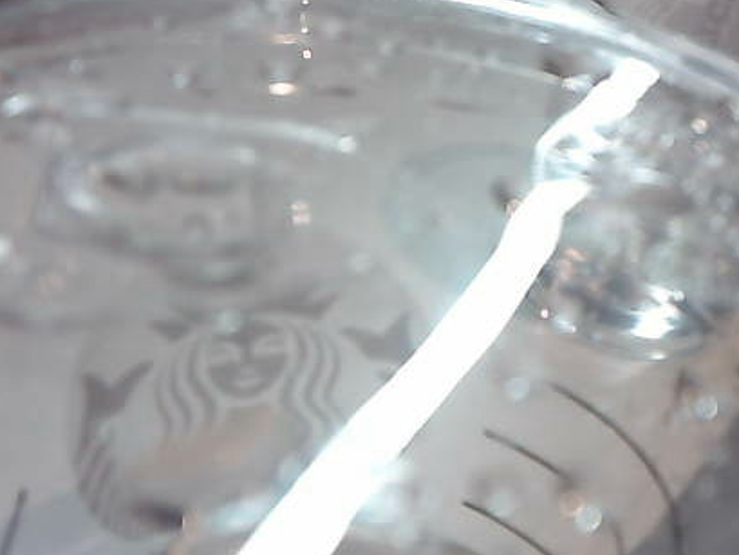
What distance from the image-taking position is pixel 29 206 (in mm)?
250

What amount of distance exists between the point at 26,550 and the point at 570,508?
112 millimetres

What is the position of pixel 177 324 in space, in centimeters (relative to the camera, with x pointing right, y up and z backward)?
(-4.9, -1.2, -21.7)

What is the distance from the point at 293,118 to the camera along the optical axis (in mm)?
315

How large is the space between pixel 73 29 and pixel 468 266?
19.9 centimetres

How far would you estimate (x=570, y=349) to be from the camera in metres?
0.225

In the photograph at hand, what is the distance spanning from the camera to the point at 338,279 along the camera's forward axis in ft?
0.790

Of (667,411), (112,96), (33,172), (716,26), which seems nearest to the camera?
(716,26)

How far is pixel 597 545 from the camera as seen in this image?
172mm

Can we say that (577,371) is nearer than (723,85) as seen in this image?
No

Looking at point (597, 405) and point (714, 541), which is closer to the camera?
point (714, 541)

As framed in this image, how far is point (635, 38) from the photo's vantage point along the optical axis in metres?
0.186

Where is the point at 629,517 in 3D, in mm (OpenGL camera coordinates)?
(59, -54, -179)

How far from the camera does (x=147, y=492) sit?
0.172m

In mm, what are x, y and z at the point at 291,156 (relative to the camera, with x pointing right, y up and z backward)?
(-27, 42, -292)

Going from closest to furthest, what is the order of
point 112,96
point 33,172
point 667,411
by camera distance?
point 667,411
point 33,172
point 112,96

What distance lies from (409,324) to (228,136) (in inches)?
4.32

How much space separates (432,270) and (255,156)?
80 millimetres

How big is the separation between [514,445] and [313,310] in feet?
0.223

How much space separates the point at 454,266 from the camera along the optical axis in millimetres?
251

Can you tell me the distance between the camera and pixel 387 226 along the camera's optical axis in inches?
10.43

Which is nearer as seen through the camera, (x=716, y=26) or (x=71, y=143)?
(x=716, y=26)

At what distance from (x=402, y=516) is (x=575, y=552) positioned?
1.50 inches
